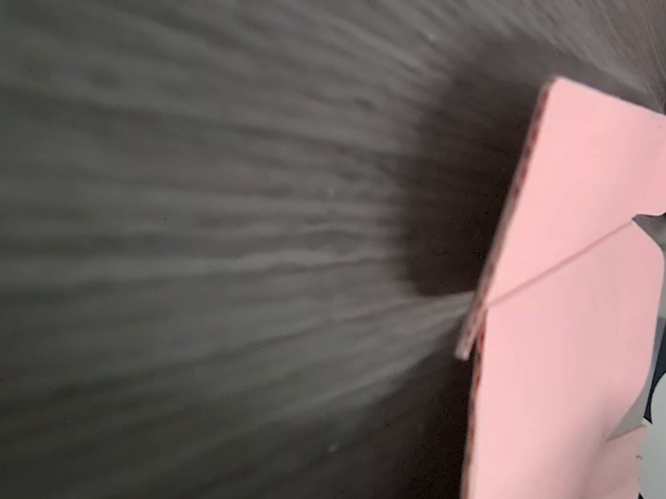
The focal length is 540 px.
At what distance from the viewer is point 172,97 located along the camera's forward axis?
4.6 cm

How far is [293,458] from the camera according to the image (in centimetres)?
6.7

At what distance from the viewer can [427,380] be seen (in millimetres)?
91

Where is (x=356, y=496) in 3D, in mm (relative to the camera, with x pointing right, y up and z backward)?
(4, -34, -81)

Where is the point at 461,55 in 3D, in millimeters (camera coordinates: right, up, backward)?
(19, 26, -76)

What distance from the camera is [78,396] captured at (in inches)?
1.79

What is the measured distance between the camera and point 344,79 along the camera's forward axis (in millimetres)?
59

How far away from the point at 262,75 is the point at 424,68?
0.088 feet

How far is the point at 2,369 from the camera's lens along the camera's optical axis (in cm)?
4.1

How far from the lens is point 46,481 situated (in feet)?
0.148

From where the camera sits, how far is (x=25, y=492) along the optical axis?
4.4 centimetres

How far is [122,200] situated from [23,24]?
0.012 meters

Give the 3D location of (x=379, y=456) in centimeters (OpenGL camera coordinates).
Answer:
(0.8, -3.0, -8.3)

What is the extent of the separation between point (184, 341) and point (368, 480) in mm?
44

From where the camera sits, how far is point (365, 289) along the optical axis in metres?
0.071
